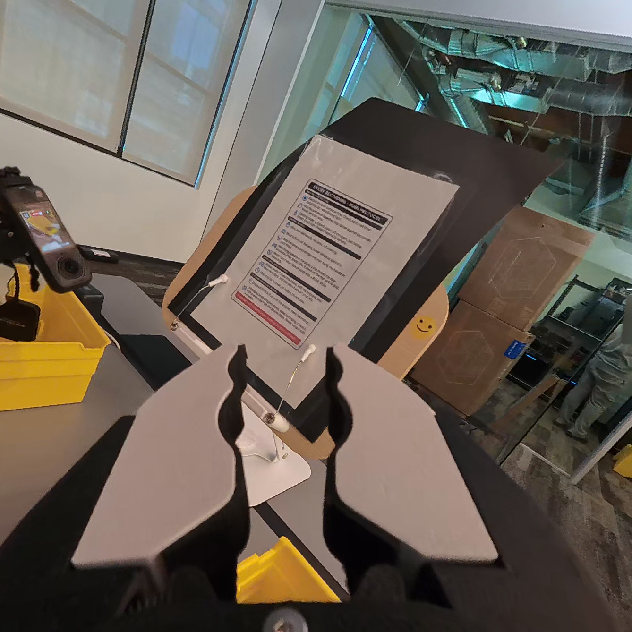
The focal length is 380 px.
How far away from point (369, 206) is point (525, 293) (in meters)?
2.707

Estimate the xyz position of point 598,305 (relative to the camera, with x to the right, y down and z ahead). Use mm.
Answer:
(3602, -64, 5233)

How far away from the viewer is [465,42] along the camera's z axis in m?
3.528

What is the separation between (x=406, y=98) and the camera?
17.434 feet

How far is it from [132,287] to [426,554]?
0.959 metres

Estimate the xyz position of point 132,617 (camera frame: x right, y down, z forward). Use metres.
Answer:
(-0.025, 0.041, 0.045)

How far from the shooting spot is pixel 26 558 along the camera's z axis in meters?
0.055

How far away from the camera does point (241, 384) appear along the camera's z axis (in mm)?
121

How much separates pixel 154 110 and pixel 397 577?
3597mm

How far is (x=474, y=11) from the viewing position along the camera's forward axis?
106.09 inches

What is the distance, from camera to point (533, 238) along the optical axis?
2.787 meters

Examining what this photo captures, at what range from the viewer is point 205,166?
3512mm

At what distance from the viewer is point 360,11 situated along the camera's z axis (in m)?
3.235

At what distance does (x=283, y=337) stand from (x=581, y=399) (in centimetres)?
516.2

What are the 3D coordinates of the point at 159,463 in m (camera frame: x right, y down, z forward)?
(-0.034, 0.032, 0.075)

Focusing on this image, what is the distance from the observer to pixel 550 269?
2.727 m
